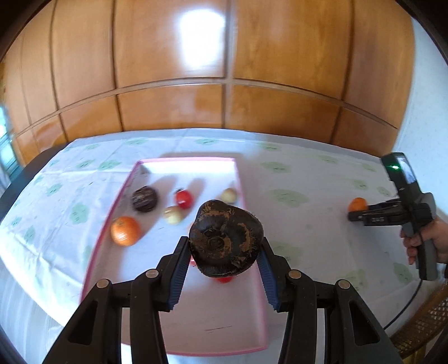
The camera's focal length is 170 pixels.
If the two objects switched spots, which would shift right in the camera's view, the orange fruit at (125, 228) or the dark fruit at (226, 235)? the orange fruit
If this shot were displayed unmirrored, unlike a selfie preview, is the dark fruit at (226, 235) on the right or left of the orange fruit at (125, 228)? right
